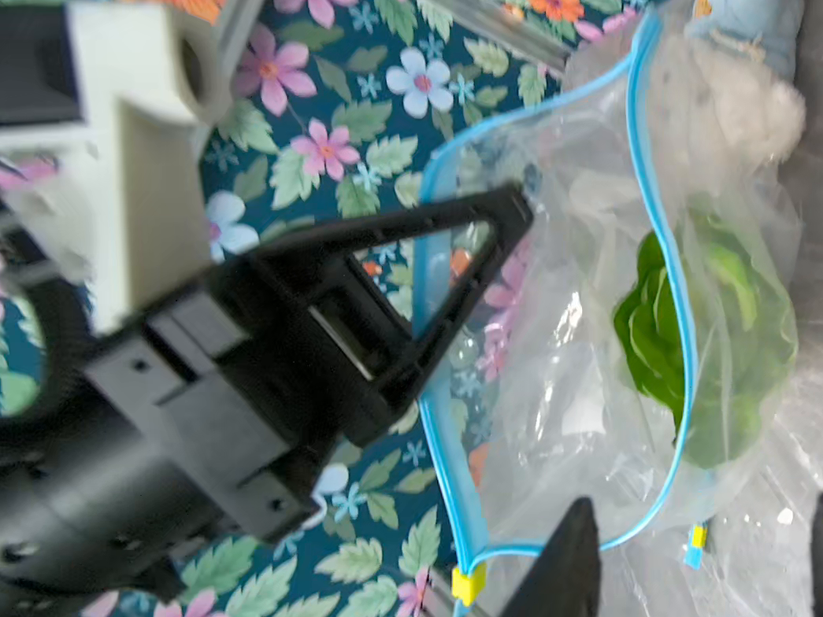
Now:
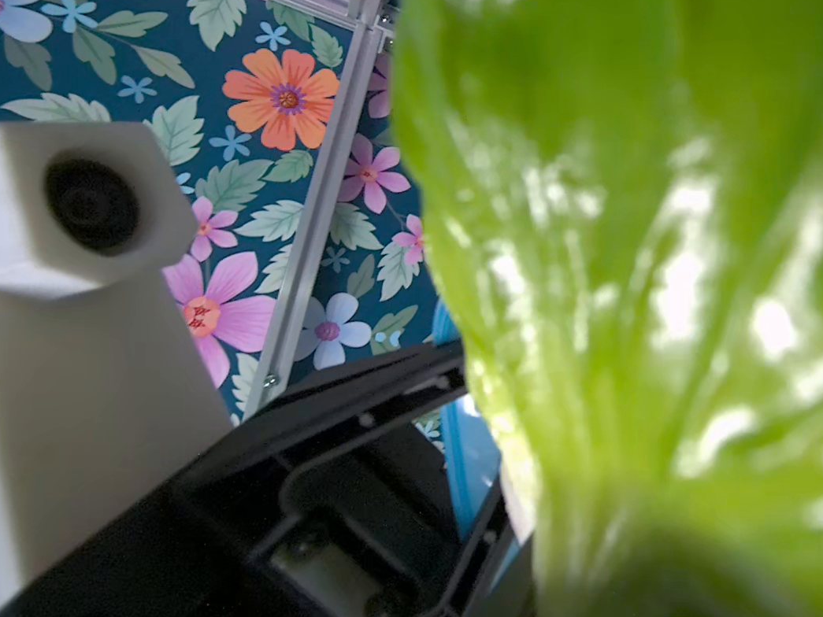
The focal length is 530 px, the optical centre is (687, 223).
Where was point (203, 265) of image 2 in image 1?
hidden
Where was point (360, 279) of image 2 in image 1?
[249, 181]
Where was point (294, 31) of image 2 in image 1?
out of view
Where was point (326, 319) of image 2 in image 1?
[207, 220]
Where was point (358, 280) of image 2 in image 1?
[247, 182]
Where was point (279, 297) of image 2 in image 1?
hidden
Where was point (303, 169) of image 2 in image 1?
hidden
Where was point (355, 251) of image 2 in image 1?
[245, 151]
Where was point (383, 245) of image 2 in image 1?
[279, 148]
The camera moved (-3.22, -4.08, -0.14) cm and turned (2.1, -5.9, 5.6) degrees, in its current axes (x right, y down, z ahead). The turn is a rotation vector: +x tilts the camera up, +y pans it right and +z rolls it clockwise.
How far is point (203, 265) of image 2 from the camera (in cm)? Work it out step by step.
Same point in image 1: hidden, so can't triangulate
Estimated depth ≈ 59.1 cm
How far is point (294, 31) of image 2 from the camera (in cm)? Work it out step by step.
Same point in image 1: out of view, so can't triangulate
Estimated depth ≈ 66.8 cm
